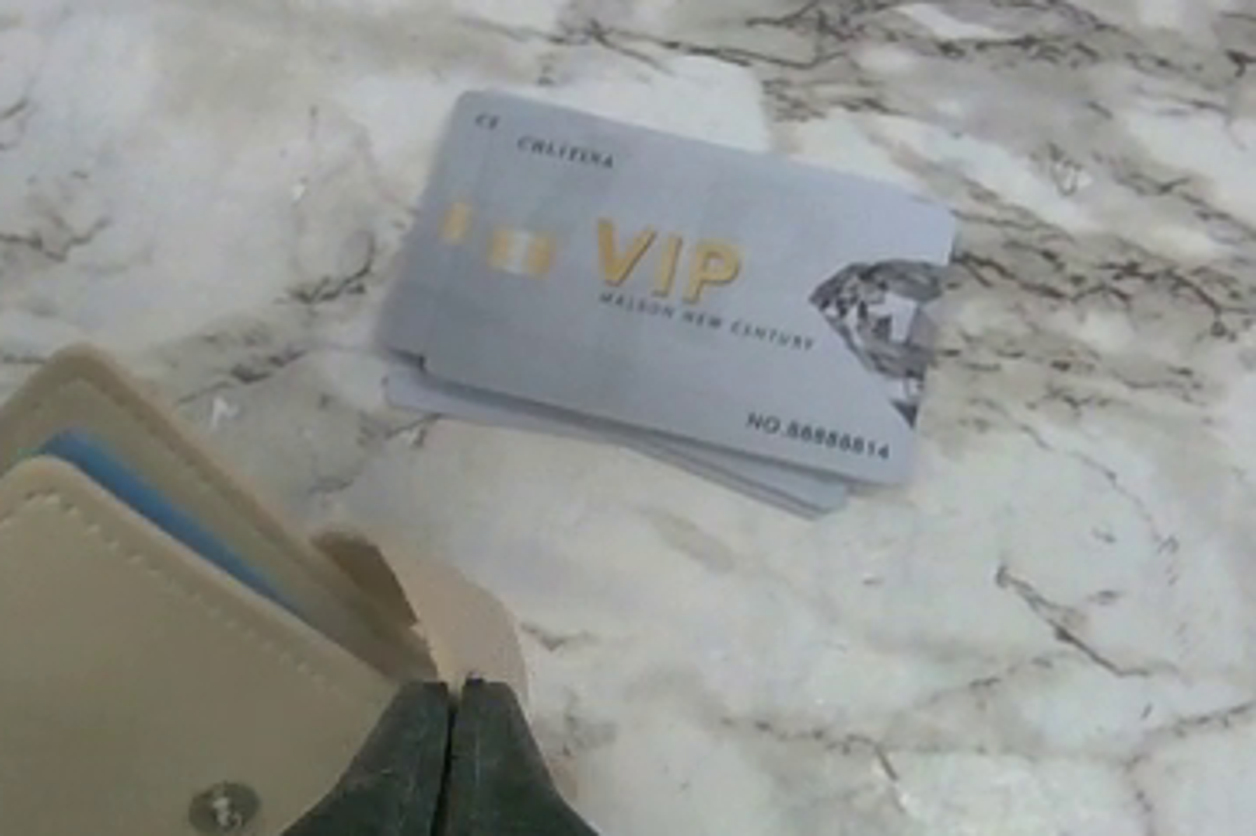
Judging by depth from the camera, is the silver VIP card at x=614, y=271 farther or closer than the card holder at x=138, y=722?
Farther.
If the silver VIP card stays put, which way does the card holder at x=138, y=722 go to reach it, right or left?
Right.
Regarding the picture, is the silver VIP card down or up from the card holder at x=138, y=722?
Up.
